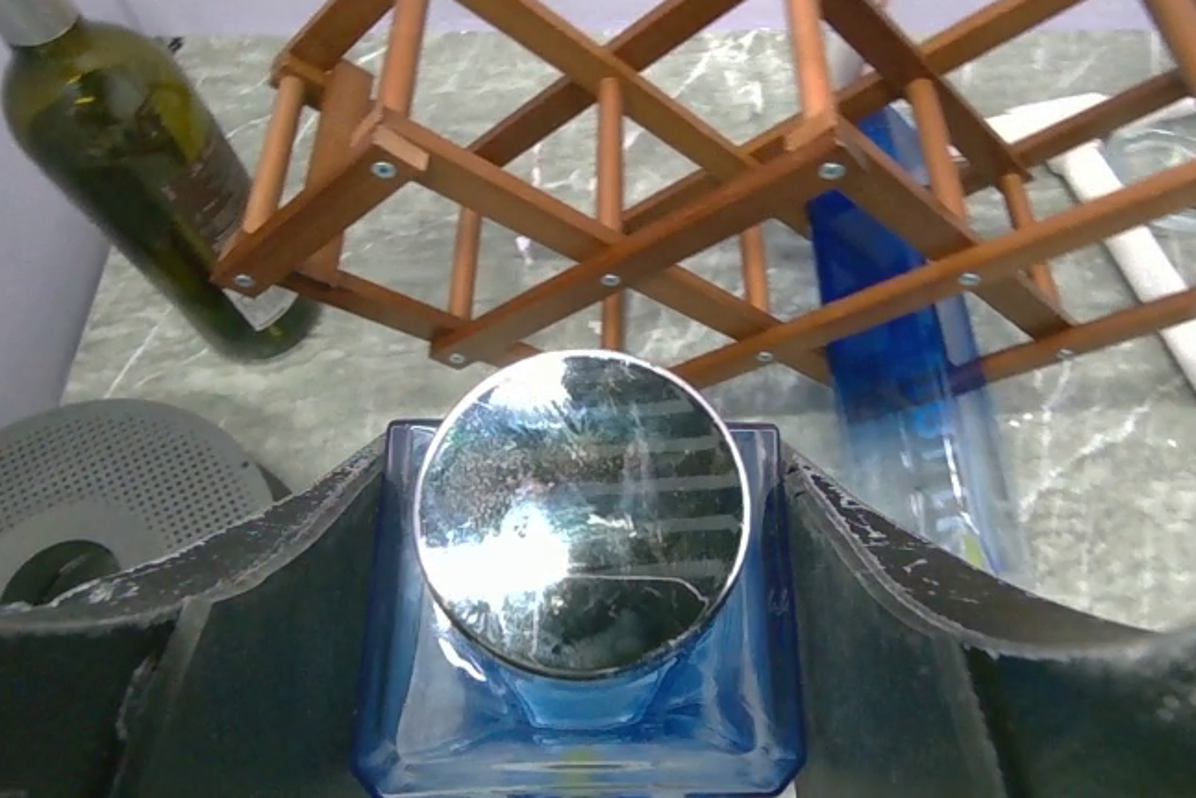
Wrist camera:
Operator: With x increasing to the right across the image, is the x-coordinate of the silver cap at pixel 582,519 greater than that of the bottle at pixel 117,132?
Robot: Yes
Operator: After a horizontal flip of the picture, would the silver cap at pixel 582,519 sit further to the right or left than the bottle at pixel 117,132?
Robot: Left
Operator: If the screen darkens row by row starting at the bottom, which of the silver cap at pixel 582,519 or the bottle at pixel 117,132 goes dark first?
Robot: The silver cap
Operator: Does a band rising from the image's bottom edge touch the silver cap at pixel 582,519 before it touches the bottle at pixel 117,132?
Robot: Yes
